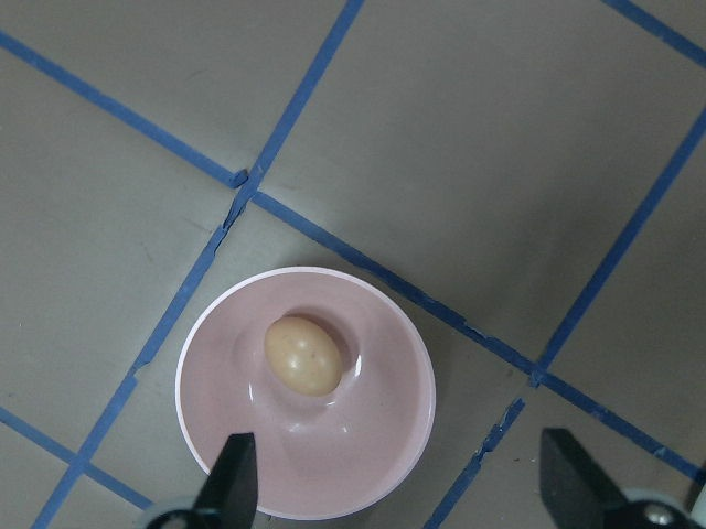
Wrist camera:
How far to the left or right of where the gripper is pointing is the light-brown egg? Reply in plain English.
Seen from the wrist camera, the light-brown egg is offset from the fingertips by 46mm left.

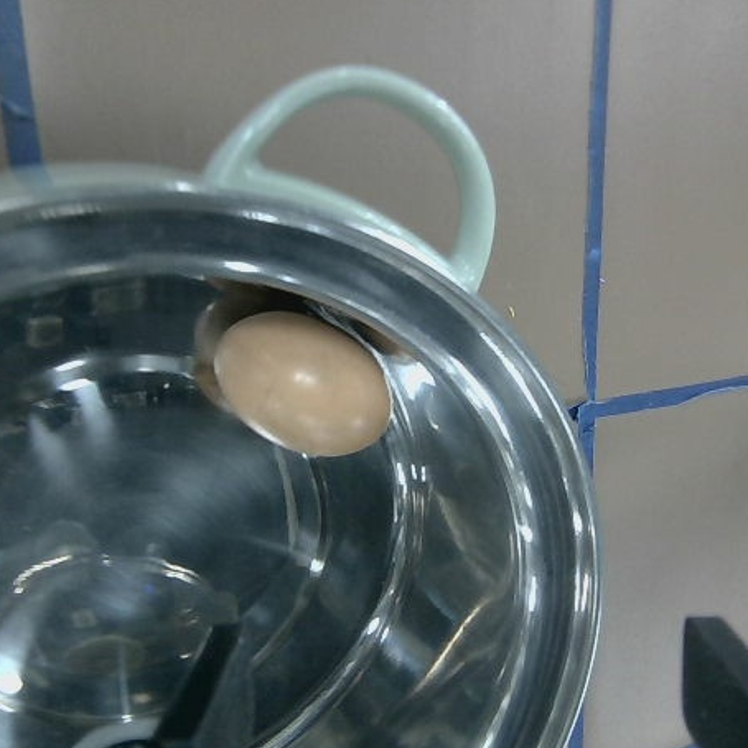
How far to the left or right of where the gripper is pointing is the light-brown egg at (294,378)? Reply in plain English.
Seen from the wrist camera, the light-brown egg at (294,378) is offset from the fingertips by 48mm left.

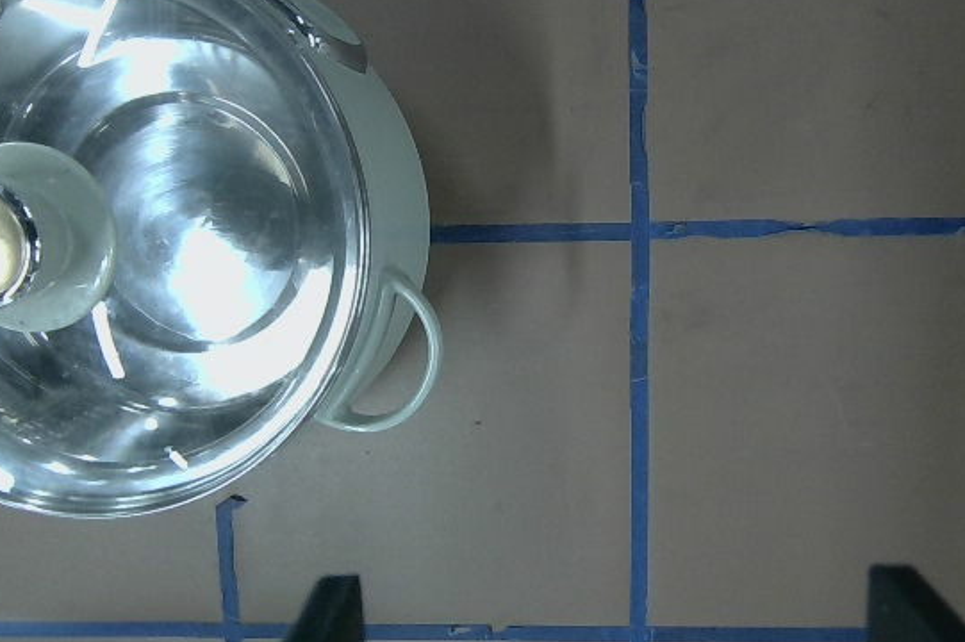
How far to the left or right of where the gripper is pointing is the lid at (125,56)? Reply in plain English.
Seen from the wrist camera, the lid at (125,56) is offset from the fingertips by 211mm left.

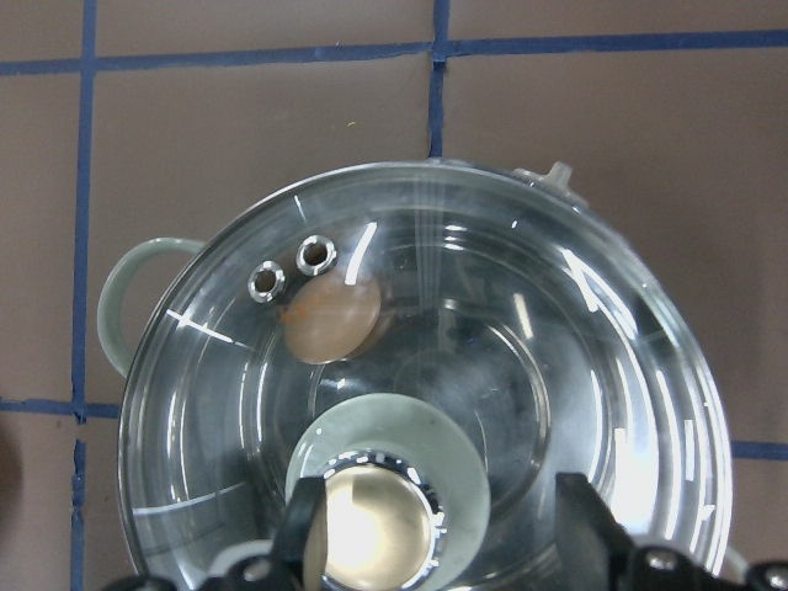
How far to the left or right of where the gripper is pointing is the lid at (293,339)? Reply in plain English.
Seen from the wrist camera, the lid is offset from the fingertips by 64mm left.

